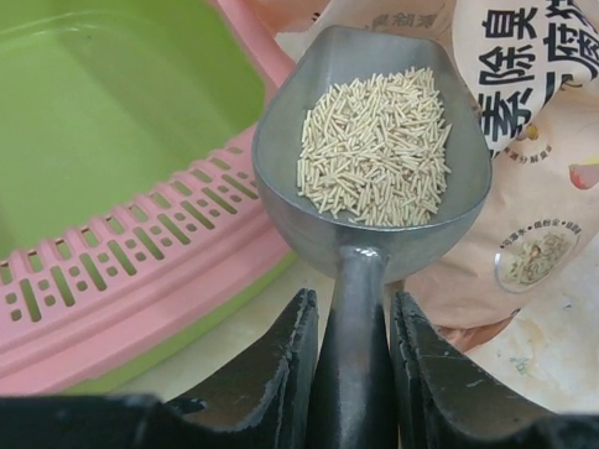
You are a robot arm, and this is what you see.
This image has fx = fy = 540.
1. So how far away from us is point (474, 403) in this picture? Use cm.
7.3 centimetres
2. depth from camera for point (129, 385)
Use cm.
30.6 centimetres
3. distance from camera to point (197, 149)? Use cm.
40.8 centimetres
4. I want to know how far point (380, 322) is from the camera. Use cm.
12.8 centimetres
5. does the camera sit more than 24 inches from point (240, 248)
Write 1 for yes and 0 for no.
0
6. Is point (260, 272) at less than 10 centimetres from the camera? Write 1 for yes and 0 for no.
0
